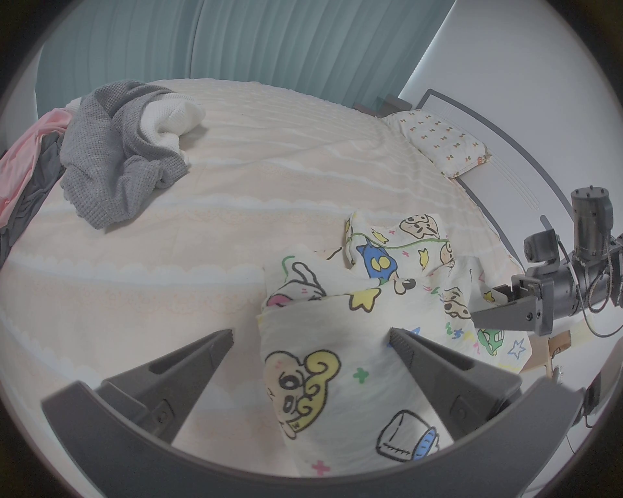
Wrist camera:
What distance is the spot at pixel column 237, row 152 from the camera at? In m, please. Just the number. 0.20
Is the spot at pixel column 230, row 302 nearer than 0.2 meters to the camera or not? Return a boolean. true
how far away is the spot at pixel column 357, row 244 from the camera in this shot
In m, please. Just the number. 0.14
please estimate depth for the spot at pixel column 239, row 259
In m, please. Just the number. 0.12
camera to the spot at pixel column 290, row 142 distance pls
In m, please. Just the number. 0.26
